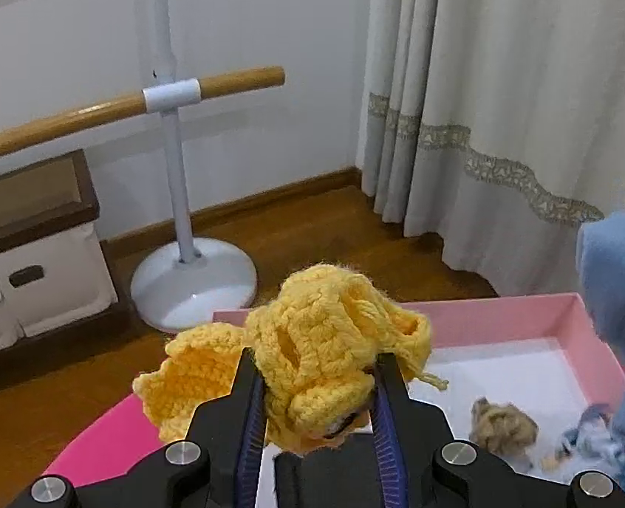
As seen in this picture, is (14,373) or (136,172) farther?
(136,172)

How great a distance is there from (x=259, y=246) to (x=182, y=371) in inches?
58.26

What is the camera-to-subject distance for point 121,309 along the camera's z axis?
1.369 meters

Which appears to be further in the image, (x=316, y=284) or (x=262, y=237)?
(x=262, y=237)

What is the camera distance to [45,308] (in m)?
1.101

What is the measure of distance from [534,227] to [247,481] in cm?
124.8

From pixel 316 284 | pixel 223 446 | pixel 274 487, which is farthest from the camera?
pixel 274 487

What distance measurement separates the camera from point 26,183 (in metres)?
1.092

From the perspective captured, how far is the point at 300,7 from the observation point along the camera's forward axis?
4.548 feet

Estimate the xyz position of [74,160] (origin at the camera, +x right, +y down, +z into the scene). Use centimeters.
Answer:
(-67.2, -26.2, 118.1)

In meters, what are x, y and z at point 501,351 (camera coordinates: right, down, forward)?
(0.155, 0.080, 0.357)

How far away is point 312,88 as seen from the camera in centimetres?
161.0

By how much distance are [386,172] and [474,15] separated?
66.6 centimetres

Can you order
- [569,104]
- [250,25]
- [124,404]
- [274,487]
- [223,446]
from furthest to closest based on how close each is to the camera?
1. [250,25]
2. [569,104]
3. [124,404]
4. [274,487]
5. [223,446]

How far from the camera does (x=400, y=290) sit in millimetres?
1468

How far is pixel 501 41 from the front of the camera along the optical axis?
1017mm

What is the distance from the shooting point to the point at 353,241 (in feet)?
5.463

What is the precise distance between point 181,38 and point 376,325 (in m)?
1.365

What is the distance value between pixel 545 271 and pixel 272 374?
1294 mm

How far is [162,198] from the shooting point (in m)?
1.515

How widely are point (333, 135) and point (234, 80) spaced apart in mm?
783

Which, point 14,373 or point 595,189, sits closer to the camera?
point 595,189

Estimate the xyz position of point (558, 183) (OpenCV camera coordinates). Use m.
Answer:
(0.616, -0.175, 1.047)
